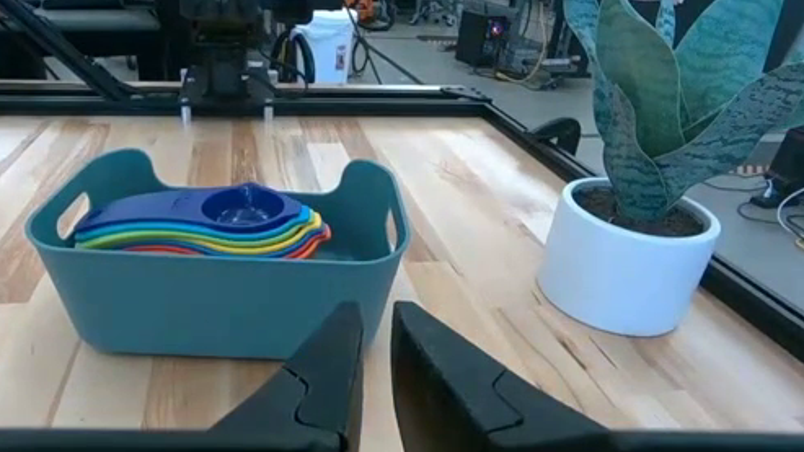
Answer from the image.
For the fingertips to be even with the basket at (152, 304), the arm must advance 15 centimetres.
For the fingers to line up with the basket at (152, 304), the hand should shift 10 centimetres to the left.
